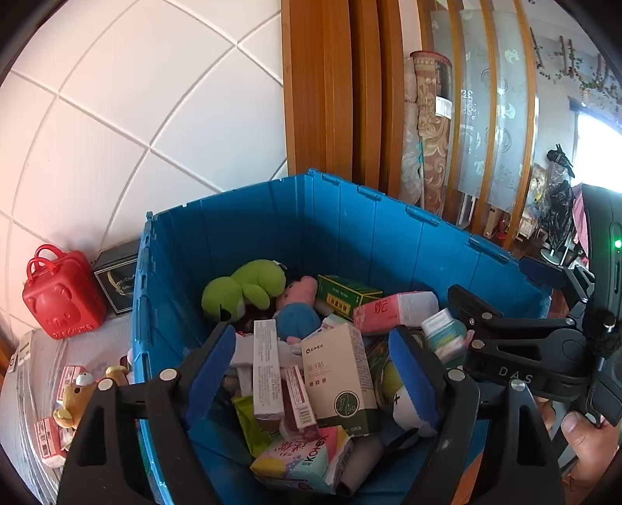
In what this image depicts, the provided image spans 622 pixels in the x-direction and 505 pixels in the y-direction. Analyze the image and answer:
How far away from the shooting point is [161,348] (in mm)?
169

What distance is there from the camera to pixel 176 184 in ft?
2.046

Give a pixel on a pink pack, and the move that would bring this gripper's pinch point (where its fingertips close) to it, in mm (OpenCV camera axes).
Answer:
(397, 313), offset (115, 32, 166)

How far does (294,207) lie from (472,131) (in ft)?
3.645

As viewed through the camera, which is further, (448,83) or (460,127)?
(460,127)

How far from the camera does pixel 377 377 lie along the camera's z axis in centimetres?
25.4

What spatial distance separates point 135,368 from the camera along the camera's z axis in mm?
132

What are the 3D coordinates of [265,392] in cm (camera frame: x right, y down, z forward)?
(-4.5, 13.2, 21.3)

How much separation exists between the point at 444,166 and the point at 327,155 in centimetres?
62.4

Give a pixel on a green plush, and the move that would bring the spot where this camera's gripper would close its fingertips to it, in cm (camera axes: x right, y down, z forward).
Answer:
[245,289], offset (-13.5, 2.3, 35.9)

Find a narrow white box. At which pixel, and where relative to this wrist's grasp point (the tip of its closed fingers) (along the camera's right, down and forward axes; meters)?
[266, 373], offset (-0.046, 0.085, 0.105)

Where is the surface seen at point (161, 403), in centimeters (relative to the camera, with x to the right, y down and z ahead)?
(-4.5, 4.3, 5.3)

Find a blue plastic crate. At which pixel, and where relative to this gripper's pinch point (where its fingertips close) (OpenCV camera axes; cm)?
(350, 218), offset (8.2, -12.4, 34.2)

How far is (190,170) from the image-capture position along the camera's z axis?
2.063 feet

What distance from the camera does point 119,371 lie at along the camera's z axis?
10.93 inches

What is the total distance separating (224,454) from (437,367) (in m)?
0.189

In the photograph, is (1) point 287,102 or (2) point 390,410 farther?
(1) point 287,102

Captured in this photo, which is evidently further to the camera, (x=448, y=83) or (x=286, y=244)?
(x=448, y=83)

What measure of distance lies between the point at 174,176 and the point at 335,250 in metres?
0.527

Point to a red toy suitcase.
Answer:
[58,295]

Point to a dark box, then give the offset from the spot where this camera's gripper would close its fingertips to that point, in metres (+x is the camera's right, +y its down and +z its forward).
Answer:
(119,280), offset (-0.527, 0.015, 0.377)

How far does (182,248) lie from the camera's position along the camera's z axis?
47.1cm

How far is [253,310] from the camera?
502 mm
